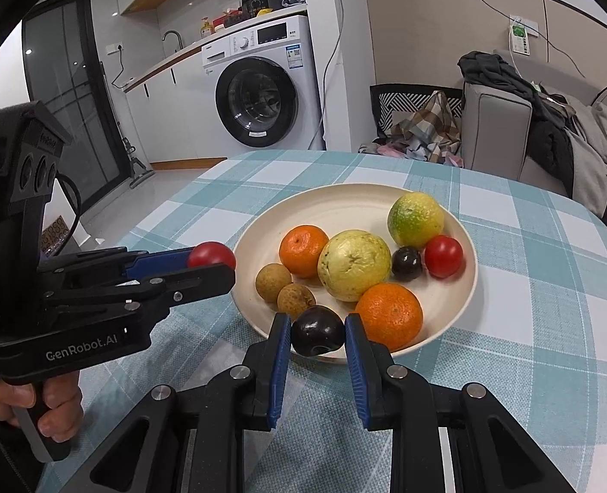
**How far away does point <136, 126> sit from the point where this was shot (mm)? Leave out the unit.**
1842

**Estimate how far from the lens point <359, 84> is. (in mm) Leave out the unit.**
1089

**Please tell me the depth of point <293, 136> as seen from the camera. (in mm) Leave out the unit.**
1184

